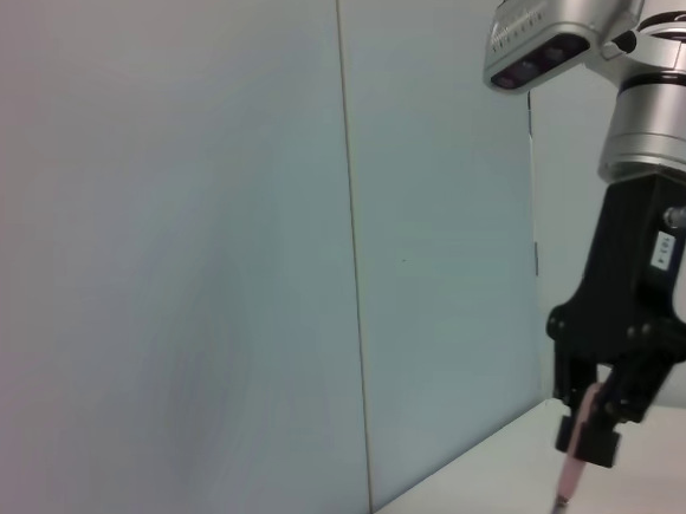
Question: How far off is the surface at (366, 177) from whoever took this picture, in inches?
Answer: 23.7 in

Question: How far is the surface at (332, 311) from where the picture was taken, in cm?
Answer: 57.2 cm

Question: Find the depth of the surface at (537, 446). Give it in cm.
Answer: 75.4 cm

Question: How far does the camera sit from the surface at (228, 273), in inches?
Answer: 18.9 in

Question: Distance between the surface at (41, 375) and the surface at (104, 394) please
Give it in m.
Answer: 0.041 m

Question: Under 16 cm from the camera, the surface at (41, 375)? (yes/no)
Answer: no

